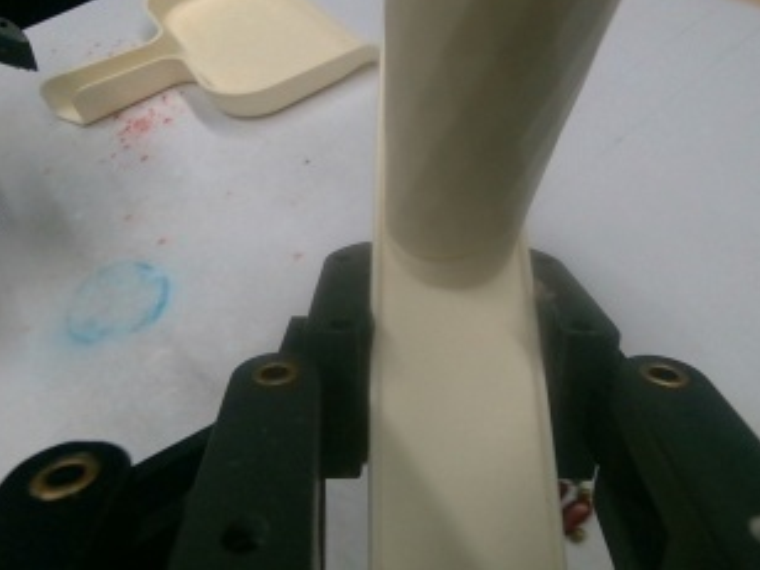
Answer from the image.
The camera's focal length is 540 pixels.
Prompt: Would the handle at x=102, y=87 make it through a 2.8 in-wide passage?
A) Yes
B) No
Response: A) Yes

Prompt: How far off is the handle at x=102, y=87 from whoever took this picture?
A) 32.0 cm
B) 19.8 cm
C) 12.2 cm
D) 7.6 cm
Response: A) 32.0 cm

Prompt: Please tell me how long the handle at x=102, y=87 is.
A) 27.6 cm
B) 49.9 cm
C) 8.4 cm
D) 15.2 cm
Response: C) 8.4 cm

